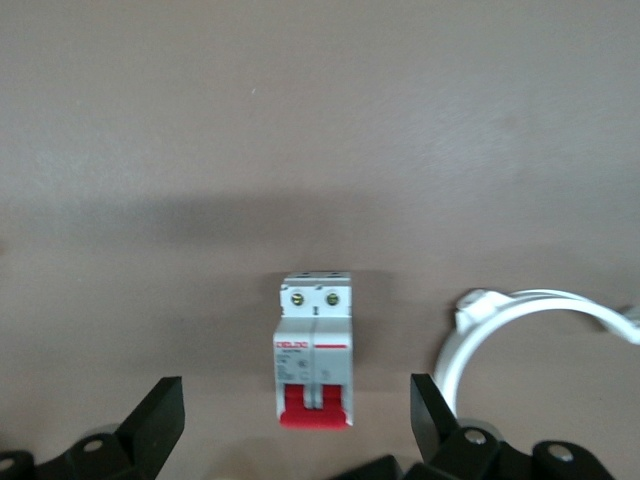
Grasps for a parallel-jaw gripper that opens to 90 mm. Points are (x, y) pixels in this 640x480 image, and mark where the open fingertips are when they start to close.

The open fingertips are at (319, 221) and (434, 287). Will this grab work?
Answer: No

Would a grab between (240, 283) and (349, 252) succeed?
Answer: No

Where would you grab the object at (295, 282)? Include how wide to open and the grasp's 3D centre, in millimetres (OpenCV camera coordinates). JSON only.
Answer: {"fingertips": [[262, 337], [371, 338]], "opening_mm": 58, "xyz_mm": [-3, 51, 205]}

